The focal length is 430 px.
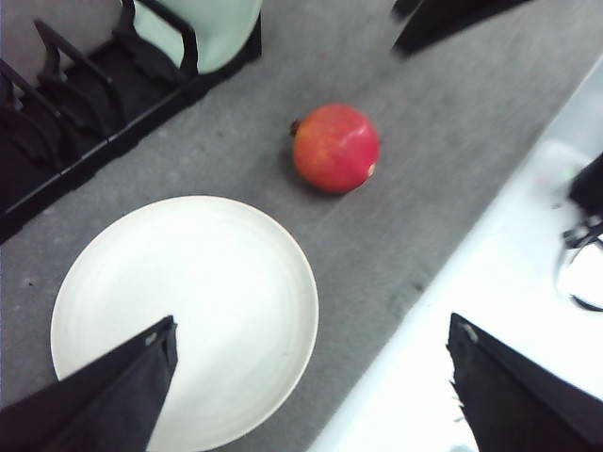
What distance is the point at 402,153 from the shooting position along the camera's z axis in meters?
0.46

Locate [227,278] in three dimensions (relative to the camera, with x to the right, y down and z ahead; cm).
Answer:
(-7.5, 4.6, 37.2)

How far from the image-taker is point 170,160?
0.42m

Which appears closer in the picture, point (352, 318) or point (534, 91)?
point (352, 318)

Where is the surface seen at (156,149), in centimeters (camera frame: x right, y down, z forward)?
(-15.7, -7.6, 42.9)

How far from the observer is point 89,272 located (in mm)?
350

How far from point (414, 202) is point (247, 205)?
167 mm

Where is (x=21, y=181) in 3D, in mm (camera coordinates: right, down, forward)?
(-267, -40, 393)

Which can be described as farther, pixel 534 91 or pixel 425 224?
pixel 534 91

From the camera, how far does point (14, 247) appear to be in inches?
14.68

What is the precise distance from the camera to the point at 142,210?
370 mm

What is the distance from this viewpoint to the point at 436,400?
34.8 cm

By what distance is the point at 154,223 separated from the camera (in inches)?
14.73

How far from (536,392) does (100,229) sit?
0.39m

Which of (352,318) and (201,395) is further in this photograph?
(352,318)

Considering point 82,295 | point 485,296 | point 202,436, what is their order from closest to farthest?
point 202,436
point 82,295
point 485,296

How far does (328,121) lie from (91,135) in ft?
0.73

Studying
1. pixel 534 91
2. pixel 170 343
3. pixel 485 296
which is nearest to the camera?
pixel 170 343

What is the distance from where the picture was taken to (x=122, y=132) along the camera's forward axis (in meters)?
0.41

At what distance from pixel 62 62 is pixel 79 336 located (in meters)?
0.28

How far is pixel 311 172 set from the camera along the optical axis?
38.6 cm

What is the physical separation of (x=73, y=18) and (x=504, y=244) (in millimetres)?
536

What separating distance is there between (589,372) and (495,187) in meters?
0.19
